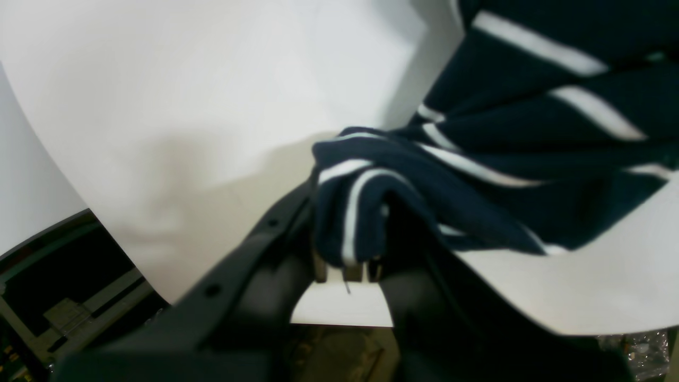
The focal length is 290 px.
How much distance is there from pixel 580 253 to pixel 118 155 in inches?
11.95

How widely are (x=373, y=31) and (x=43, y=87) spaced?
0.942ft

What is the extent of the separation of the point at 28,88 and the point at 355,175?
0.327 metres

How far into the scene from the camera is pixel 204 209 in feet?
0.698

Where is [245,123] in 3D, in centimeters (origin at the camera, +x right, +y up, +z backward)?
(-5.5, 3.9, -15.8)

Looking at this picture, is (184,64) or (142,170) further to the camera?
(142,170)

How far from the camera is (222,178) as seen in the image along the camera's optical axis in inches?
7.40

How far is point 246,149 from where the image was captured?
167 millimetres

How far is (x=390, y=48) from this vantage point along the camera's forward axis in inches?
4.29

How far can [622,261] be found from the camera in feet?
0.356

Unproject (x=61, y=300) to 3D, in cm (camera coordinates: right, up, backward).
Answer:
(-81.8, -30.6, -81.6)

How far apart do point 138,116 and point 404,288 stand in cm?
21.2

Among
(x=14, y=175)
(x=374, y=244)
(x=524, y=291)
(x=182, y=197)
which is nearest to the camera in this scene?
(x=374, y=244)

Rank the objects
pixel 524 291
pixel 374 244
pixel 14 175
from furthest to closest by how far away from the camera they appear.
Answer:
pixel 14 175, pixel 524 291, pixel 374 244

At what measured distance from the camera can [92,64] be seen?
0.194 metres

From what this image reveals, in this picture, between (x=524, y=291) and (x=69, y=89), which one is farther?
(x=69, y=89)

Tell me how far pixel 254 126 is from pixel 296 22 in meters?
0.058

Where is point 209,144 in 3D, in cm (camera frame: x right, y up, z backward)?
(-8.5, 3.1, -17.9)

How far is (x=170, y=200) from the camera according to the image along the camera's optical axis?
0.227m

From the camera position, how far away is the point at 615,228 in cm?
10.2

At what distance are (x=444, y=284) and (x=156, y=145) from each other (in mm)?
216

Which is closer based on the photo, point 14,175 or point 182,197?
point 182,197

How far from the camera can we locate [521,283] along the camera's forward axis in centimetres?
13.1
